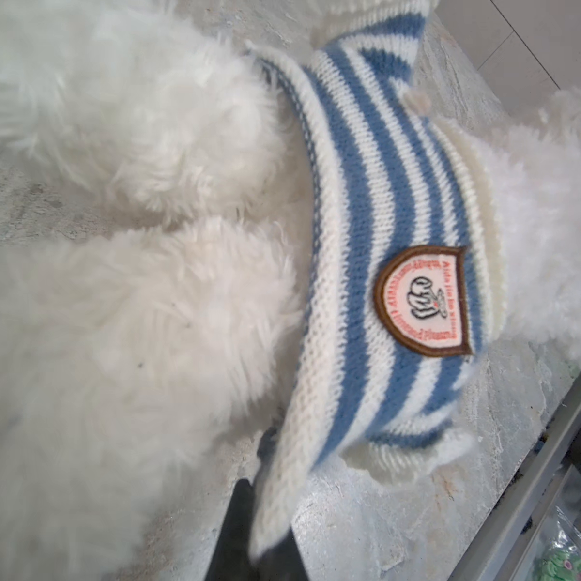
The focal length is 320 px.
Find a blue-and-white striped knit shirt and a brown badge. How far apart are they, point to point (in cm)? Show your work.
Blue-and-white striped knit shirt: at (372, 402), depth ≈ 8.9 cm
Brown badge: at (420, 301), depth ≈ 9.6 cm
Offset across the image ≈ 3.1 cm
Depth offset = 9.6 − 8.9 = 0.7 cm
Distance = √(offset across the image² + depth offset²) = √(3.1² + 0.7²) = 3.2 cm
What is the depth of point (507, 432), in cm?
26.0
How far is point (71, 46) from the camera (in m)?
0.084
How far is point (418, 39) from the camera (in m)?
0.127
